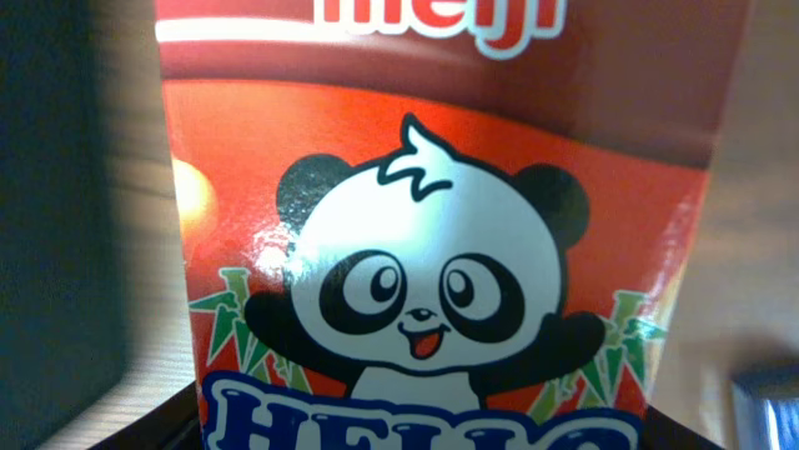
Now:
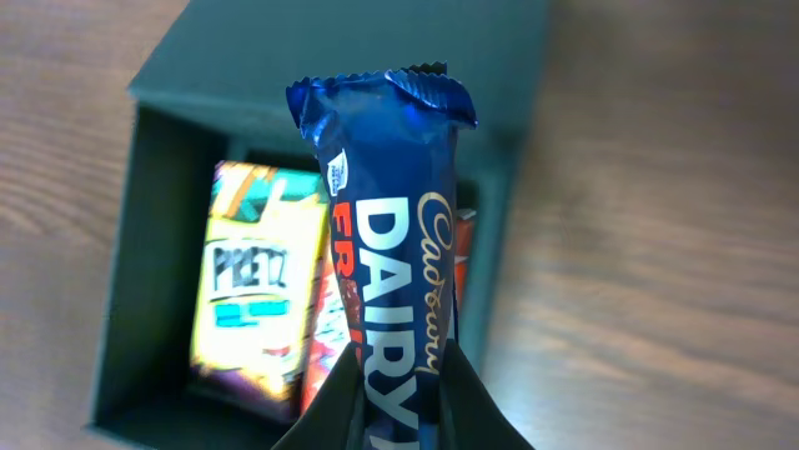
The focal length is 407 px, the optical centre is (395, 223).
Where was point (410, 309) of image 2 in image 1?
moved
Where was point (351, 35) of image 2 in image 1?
out of view
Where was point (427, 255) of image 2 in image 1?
moved
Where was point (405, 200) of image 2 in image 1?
moved
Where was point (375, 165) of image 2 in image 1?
moved
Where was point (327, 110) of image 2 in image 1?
moved
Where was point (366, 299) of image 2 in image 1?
moved
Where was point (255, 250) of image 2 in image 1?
out of view
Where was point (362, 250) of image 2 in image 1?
moved
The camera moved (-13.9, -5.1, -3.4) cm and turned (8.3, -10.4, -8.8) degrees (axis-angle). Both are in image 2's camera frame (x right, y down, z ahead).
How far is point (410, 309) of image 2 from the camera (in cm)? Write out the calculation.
Same point in image 1: it moved, so can't triangulate
Depth ≈ 7.9 cm
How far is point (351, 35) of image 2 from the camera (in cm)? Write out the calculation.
Same point in image 1: out of view, so can't triangulate
Depth ≈ 20.1 cm
